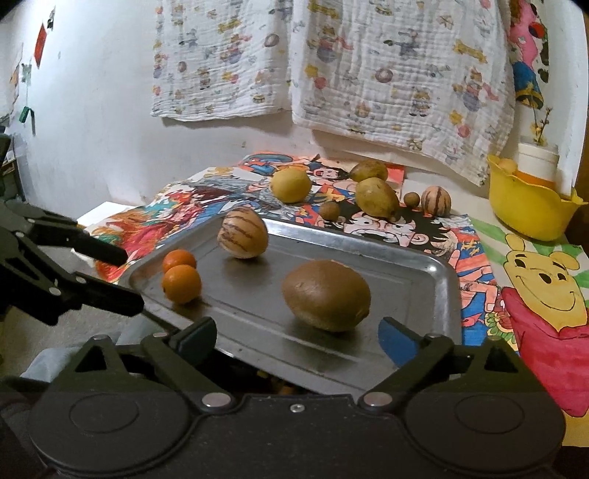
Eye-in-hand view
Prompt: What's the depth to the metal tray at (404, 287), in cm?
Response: 25.5 cm

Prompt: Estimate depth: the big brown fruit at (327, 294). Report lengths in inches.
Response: 7.0 in

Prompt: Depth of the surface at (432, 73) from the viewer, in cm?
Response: 40.1 cm

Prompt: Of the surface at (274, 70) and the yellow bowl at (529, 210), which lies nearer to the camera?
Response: the yellow bowl at (529, 210)

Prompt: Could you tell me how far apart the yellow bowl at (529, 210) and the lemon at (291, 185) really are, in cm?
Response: 38.3 cm

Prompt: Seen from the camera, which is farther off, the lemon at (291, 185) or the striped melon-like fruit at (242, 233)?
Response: the lemon

